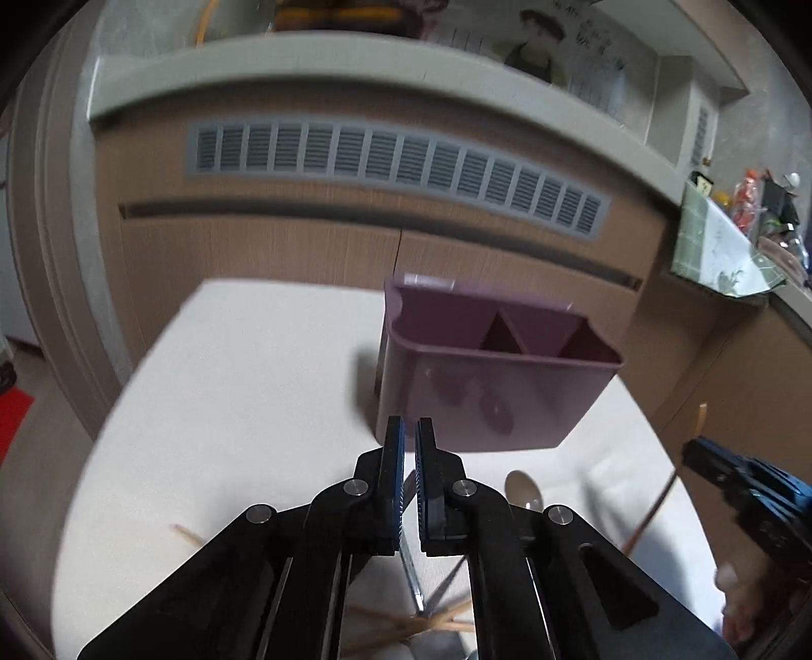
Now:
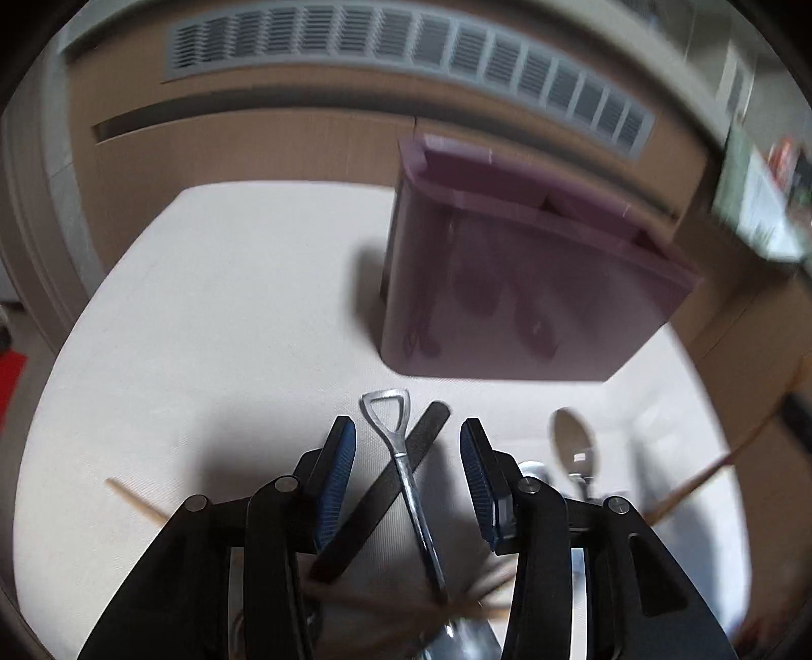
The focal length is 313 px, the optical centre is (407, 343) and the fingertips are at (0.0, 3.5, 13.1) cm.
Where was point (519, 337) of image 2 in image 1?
[482, 420]
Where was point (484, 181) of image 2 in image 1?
[447, 309]
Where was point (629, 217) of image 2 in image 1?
[572, 311]
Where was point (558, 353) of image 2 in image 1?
[514, 430]
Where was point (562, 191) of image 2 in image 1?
[509, 304]
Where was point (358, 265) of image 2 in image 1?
[356, 366]
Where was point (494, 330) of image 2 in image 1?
[461, 416]
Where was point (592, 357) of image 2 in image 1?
[542, 430]
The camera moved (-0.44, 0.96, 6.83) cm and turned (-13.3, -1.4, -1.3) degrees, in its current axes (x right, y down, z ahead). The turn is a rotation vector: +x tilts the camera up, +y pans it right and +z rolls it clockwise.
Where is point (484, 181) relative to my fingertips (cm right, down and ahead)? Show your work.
Match in image 1: (447, 309)
Lens distortion: too large to triangulate
Depth by eye ≈ 15.6 cm
Right of the camera ≈ 4.4 cm
Down from the camera ≈ -9.2 cm
Offset = (right, down, depth) − fingertips = (4.4, -9.2, 15.6) − (0.0, 3.5, 13.1) = (4.4, -12.7, 2.5) cm
Between the fingers? no
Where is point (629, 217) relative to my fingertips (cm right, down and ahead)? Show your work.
Match in image 1: (572, 311)
Lens distortion: too large to triangulate
Depth by eye ≈ 17.1 cm
Right of the camera ≈ 16.2 cm
Down from the camera ≈ -9.2 cm
Offset = (right, down, depth) − fingertips = (16.2, -9.2, 17.1) − (0.0, 3.5, 13.1) = (16.2, -12.7, 4.0) cm
Between the fingers? no
